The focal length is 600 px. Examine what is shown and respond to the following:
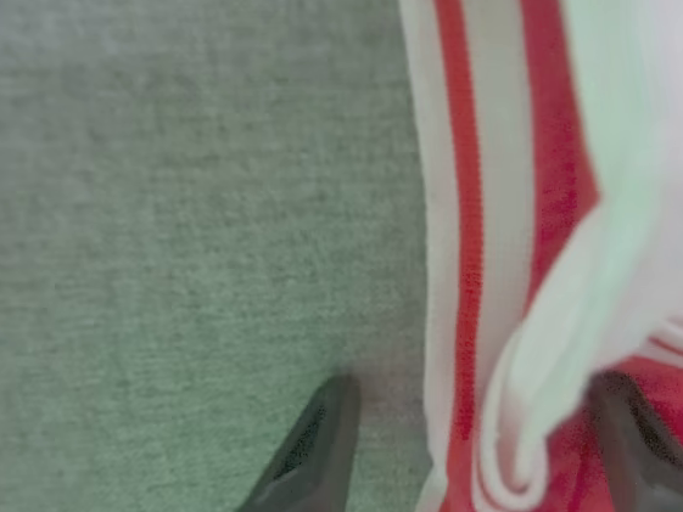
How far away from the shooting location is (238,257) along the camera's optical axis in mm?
99

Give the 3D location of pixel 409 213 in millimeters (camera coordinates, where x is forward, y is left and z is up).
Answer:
(94, -11, 7)

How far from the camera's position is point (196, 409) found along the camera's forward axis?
0.351ft

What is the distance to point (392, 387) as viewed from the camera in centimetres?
10.3

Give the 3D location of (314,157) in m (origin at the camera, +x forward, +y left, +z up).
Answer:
(0.094, 0.004, 0.015)

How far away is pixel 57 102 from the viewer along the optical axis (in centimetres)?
9.8

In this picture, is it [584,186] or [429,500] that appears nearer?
[584,186]

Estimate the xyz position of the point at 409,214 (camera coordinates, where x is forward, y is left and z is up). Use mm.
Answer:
(94, -11, 7)

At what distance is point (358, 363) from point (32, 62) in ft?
0.212

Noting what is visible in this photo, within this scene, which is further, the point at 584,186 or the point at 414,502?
the point at 414,502

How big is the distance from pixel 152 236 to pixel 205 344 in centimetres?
1.9

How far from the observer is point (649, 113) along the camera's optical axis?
72mm

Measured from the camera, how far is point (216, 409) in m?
0.107

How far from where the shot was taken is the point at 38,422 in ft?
0.365

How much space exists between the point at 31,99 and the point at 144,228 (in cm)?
2.3

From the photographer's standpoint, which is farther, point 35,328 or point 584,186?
point 35,328

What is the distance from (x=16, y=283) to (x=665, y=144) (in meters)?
0.099

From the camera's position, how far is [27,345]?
0.108 metres

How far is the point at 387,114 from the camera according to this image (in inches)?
3.58

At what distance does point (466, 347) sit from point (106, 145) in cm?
6.2

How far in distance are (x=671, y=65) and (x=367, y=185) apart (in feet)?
0.151
